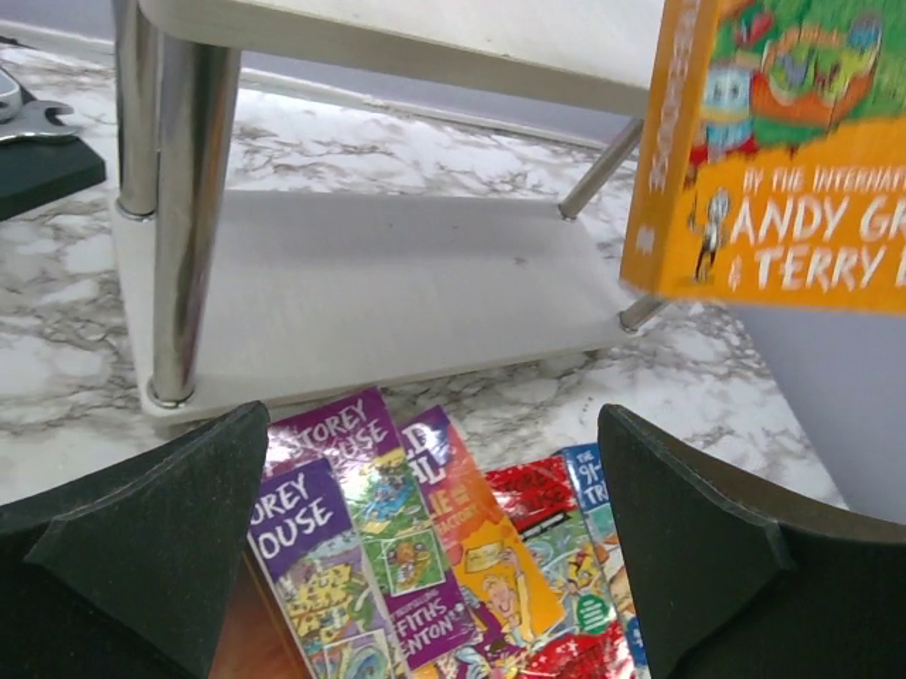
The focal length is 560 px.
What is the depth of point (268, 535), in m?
0.367
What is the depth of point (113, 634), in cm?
8.2
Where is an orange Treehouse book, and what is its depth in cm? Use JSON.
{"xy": [769, 201], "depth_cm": 13.9}
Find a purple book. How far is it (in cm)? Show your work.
Location: (354, 432)
Opposite edges: (324, 407), (446, 652)
Span in the image = √((446 - 324)² + (652 - 407)²) = 274 px
True span ≈ 19.7 cm
Depth = focal length · true span / span in the image = 560 · 19.7 / 274 = 40.3 cm
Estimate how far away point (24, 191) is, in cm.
44.0
